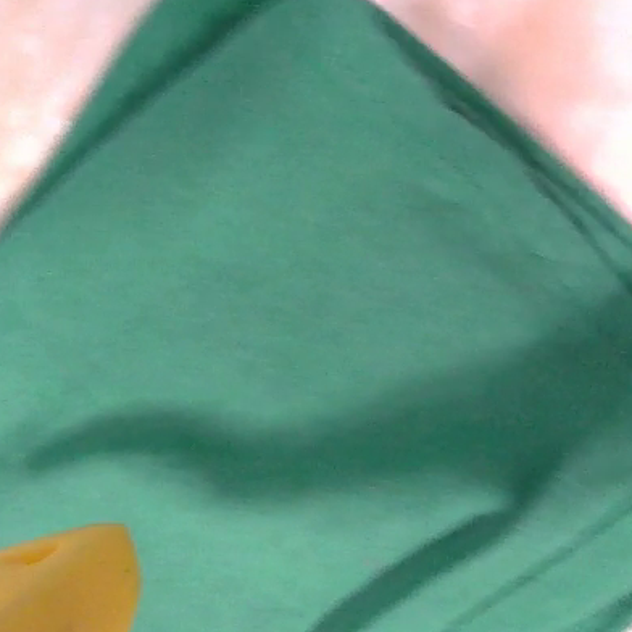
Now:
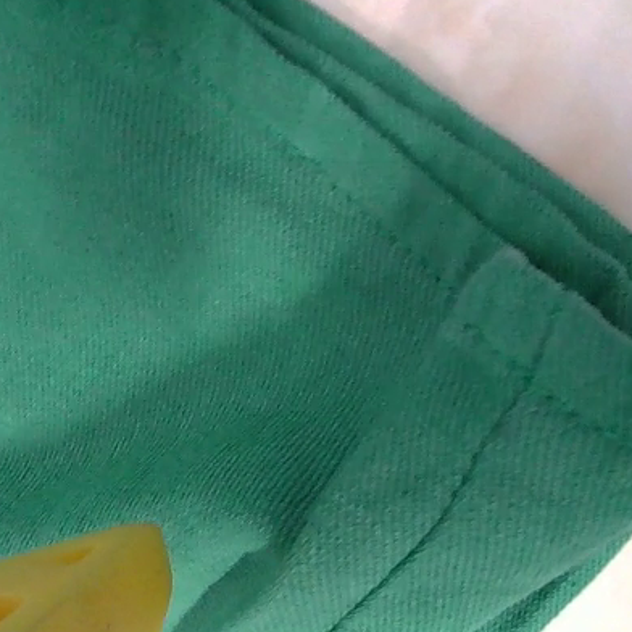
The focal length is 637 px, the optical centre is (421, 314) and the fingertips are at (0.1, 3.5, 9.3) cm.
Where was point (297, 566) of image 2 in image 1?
[519, 525]
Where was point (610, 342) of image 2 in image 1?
out of view
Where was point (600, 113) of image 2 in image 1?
out of view
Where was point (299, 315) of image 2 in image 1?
[518, 357]
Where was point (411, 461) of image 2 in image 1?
[620, 458]
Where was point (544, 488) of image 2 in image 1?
out of view
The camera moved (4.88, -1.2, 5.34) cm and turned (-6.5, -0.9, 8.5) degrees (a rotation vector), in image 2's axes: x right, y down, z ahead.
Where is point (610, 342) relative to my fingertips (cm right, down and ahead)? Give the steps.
Same point in image 1: out of view, so can't triangulate
Estimated depth ≈ 9.8 cm
Right of the camera = (x - centre x) * depth / focal length = (610 - 421) * 9.8 / 637 = 2.9 cm
Down from the camera = (y - centre y) * depth / focal length = (342 - 314) * 9.8 / 637 = 0.4 cm
Offset = (right, down, depth) - fingertips = (2.9, 0.4, 9.8) - (0.1, 3.5, 9.3) = (2.8, -3.1, 0.5) cm
Between the fingers? no
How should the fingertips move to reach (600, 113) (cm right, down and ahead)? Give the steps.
Same point in image 1: out of view, so can't triangulate
Estimated depth ≈ 11.0 cm
Right of the camera = (x - centre x) * depth / focal length = (600 - 421) * 11.0 / 637 = 3.1 cm
Down from the camera = (y - centre y) * depth / focal length = (113 - 314) * 11.0 / 637 = -3.5 cm
Offset = (right, down, depth) - fingertips = (3.1, -3.5, 11.0) - (0.1, 3.5, 9.3) = (3.0, -7.0, 1.7) cm
Between the fingers? no
